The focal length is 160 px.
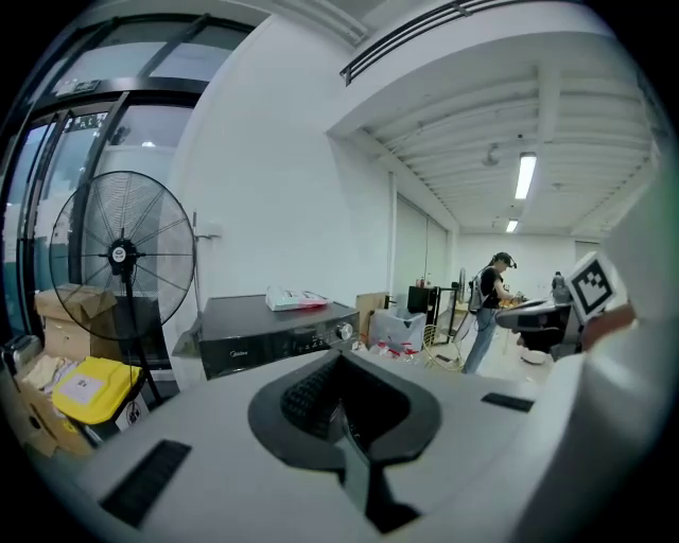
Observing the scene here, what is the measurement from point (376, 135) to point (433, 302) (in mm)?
2653

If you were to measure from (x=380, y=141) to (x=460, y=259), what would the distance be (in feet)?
16.18

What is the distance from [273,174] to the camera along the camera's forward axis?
3.614 feet

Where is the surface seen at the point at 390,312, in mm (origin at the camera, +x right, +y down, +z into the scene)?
(644, 514, 1886)

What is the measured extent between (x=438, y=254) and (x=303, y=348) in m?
4.65

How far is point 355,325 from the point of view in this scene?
2.229ft

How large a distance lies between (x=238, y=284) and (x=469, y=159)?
316.3 centimetres

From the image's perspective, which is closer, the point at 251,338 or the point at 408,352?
the point at 251,338

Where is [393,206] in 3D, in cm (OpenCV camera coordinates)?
(77.4, -92.3, 212.3)

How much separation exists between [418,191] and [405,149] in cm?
101.9

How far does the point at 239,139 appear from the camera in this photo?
2.911 feet

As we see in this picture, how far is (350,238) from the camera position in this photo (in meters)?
1.67

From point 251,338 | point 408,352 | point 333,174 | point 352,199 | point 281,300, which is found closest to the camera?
point 251,338

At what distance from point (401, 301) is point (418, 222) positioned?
170.0 centimetres

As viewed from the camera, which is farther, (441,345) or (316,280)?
(441,345)

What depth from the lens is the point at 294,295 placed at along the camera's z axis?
687 millimetres

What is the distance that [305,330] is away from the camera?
51.1 cm

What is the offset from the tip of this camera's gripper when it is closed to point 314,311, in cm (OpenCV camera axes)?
(-11.0, 11.8, 55.0)

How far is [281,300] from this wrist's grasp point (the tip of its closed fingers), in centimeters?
57.6

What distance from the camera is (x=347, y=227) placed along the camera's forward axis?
1.64 meters

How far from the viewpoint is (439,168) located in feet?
6.73

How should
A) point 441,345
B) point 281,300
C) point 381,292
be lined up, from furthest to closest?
point 441,345
point 381,292
point 281,300

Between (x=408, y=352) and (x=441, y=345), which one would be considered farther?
(x=441, y=345)

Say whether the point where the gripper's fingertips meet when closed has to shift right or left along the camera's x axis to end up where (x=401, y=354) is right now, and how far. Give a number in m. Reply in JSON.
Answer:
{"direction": "right", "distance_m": 0.582}

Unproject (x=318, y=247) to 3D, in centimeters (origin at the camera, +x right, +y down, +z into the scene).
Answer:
(-18.1, -21.1, 143.2)

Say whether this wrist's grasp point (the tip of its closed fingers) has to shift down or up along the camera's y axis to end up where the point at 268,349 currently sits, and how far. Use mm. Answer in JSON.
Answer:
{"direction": "down", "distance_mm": 186}

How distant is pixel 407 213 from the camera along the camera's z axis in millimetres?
2761
